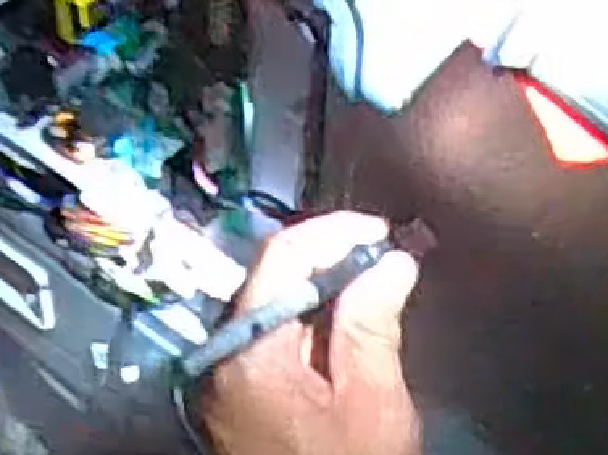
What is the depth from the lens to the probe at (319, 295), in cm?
39.1
